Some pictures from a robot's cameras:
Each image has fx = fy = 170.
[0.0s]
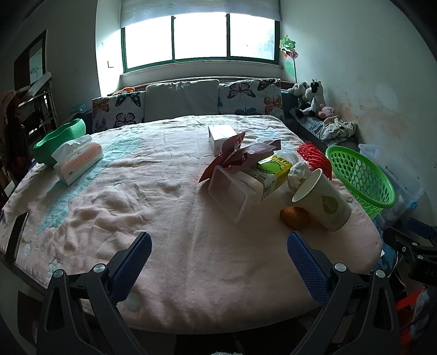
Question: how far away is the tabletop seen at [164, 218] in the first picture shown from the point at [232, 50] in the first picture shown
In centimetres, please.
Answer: 227.1 centimeters

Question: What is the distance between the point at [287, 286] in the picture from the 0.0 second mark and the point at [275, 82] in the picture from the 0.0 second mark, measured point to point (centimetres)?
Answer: 146.2 centimeters

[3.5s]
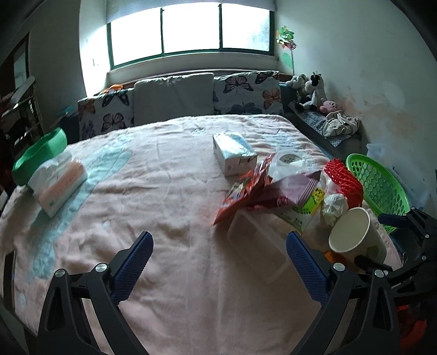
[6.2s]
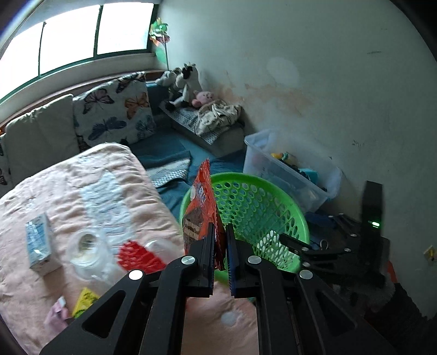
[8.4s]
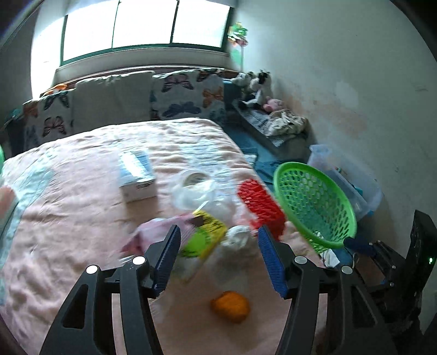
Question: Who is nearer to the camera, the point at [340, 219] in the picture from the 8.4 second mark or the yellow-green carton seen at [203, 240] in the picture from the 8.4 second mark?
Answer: the yellow-green carton seen at [203, 240] in the picture from the 8.4 second mark

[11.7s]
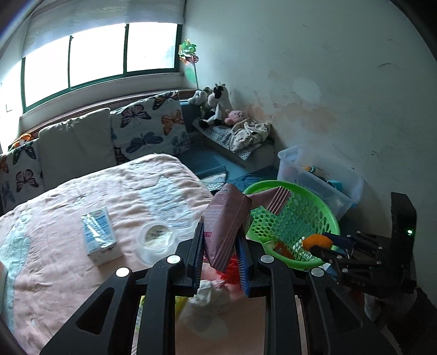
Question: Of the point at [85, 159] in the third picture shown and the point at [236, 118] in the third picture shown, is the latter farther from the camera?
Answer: yes

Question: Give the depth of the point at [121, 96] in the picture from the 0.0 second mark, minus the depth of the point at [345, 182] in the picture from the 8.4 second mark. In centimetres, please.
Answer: 48.9 centimeters

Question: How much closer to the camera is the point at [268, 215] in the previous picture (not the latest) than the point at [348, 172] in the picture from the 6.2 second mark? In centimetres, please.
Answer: 42.7 centimeters

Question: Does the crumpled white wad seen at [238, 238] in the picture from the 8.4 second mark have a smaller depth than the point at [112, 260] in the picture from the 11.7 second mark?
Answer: yes

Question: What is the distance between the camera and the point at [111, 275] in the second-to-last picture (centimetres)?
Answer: 6.7 centimeters

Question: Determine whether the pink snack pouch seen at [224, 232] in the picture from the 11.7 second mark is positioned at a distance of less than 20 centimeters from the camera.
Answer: yes

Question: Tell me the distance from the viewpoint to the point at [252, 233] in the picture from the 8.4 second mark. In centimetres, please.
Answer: 21.0 centimeters

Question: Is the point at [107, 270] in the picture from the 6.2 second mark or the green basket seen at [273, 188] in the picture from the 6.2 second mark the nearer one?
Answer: the point at [107, 270] in the picture from the 6.2 second mark

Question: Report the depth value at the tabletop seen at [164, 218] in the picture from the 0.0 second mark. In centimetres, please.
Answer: 25.4 centimeters

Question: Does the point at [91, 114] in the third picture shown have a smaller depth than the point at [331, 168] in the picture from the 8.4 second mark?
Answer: no

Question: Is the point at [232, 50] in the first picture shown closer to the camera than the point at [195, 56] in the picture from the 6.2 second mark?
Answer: no

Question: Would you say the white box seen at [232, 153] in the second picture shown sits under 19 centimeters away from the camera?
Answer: no

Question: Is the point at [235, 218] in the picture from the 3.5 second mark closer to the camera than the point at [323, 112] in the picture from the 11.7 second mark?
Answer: yes

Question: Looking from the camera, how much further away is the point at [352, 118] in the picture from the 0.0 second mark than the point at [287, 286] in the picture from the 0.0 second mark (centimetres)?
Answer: 71.9 centimeters

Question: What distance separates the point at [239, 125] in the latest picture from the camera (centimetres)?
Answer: 111.2 centimeters

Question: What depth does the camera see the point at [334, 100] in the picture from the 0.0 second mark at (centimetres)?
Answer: 102.5 centimeters

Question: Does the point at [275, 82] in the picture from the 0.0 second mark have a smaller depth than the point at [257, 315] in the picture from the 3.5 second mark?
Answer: no

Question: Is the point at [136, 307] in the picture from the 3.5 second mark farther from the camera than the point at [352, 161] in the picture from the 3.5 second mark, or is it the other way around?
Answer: the point at [352, 161] in the picture from the 3.5 second mark

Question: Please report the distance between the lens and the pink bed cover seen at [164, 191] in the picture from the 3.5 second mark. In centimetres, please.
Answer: 29.6 centimeters

